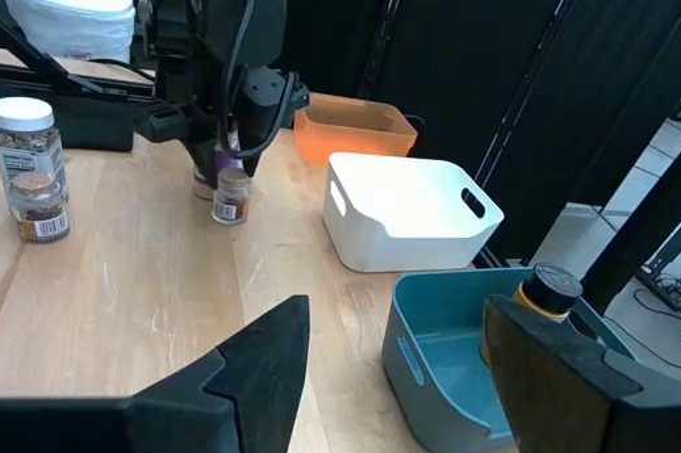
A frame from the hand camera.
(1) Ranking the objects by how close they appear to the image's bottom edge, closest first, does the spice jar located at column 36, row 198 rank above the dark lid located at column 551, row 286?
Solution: No
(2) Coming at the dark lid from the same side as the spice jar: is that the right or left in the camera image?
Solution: Left
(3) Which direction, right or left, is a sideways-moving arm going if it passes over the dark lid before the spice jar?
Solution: Left
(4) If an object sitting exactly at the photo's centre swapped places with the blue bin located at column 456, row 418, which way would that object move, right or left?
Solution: Right
